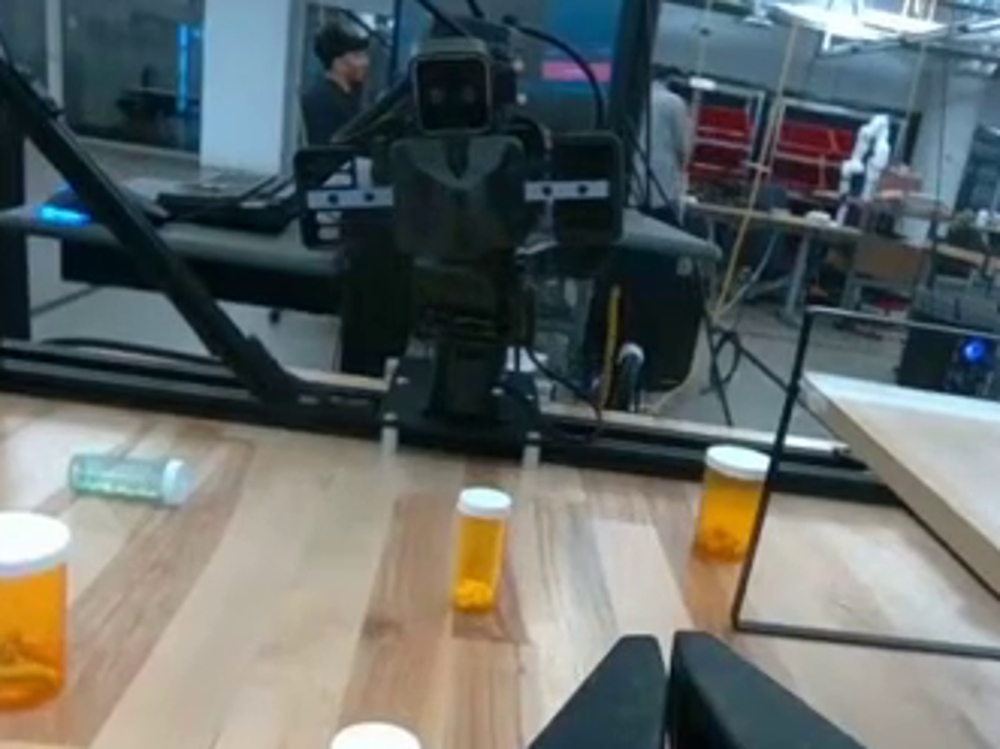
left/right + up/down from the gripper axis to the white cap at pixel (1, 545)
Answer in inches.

Left 8.8 in, down 3.3 in

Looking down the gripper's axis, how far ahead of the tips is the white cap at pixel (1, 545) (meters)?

0.236 m

